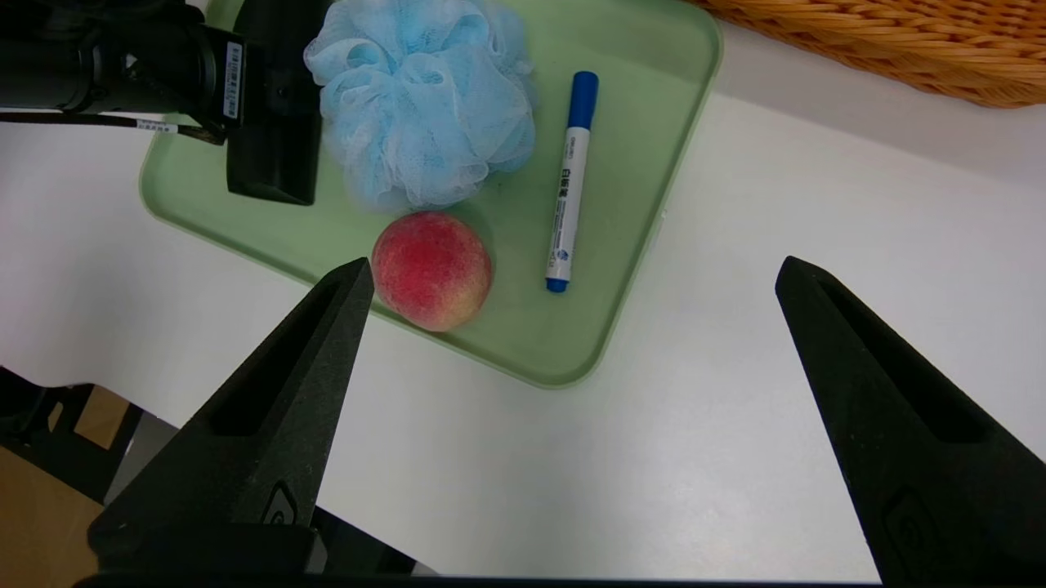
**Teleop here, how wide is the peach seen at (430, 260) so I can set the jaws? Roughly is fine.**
Approx. 3 in

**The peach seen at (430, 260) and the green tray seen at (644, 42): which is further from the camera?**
The green tray

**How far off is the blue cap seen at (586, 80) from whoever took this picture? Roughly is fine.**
Approx. 14 in

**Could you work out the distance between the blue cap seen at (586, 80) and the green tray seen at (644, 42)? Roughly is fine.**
Approx. 2 in

